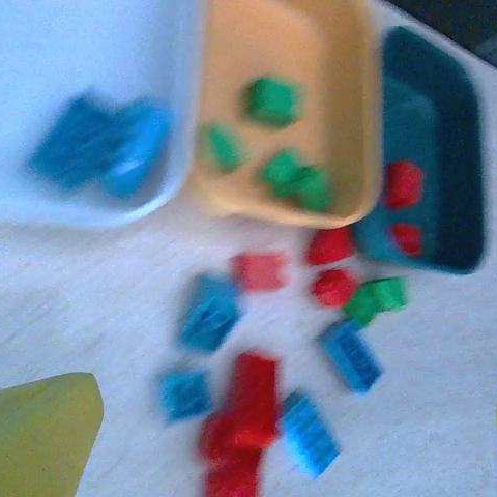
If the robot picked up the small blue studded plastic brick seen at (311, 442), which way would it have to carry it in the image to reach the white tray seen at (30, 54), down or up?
up
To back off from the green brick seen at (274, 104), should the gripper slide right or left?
right
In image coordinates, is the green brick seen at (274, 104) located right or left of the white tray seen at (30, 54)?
right
